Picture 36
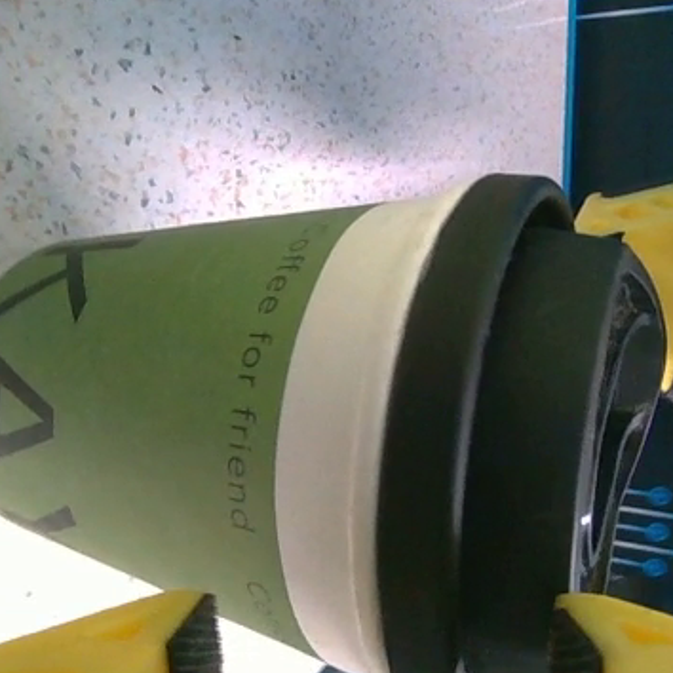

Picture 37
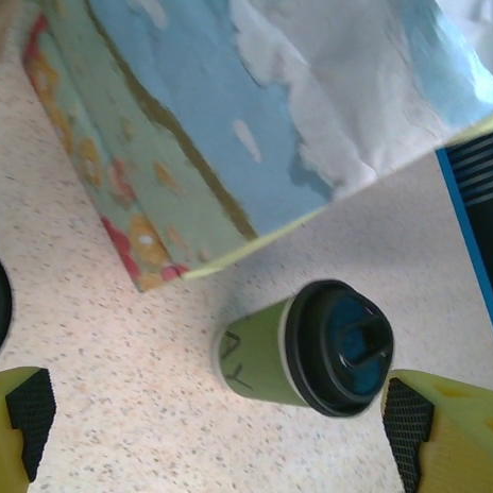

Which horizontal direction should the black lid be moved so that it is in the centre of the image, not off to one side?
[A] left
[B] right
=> [A] left
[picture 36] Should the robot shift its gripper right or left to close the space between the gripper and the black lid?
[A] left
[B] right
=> [B] right
